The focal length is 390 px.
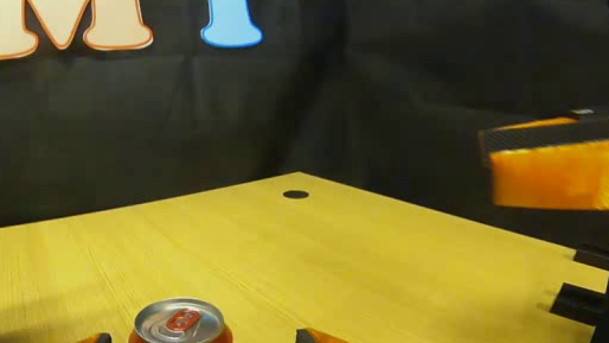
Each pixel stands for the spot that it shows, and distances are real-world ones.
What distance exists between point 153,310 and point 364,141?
0.94 m

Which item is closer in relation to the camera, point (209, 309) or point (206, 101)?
point (209, 309)

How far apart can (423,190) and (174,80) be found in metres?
0.69

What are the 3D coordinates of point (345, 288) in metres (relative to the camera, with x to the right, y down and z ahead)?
(0.053, 0.150, 0.411)

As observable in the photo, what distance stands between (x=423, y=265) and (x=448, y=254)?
5.6 centimetres

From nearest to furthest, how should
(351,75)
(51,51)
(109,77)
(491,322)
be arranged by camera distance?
(491,322) → (51,51) → (109,77) → (351,75)

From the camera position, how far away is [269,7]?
840 mm

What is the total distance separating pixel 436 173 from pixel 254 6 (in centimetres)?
64.8

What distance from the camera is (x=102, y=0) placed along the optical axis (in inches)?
22.53

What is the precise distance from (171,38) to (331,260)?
57.1 cm

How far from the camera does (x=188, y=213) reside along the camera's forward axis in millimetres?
664

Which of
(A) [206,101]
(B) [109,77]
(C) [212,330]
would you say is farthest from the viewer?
(A) [206,101]

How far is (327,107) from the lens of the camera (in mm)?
1032

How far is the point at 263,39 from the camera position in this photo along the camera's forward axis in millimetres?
844

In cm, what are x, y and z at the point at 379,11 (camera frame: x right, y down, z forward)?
(23.9, -49.9, 96.4)

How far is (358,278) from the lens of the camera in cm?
43.8

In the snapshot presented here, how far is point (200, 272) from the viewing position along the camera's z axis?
1.424 feet

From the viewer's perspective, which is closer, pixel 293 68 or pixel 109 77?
pixel 109 77

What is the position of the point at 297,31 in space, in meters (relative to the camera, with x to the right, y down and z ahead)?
(0.000, -0.406, 0.914)

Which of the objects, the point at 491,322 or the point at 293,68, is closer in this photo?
the point at 491,322

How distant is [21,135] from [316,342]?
0.64 meters

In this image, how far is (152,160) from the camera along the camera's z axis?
71.3 centimetres

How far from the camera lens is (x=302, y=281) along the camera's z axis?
0.43 m
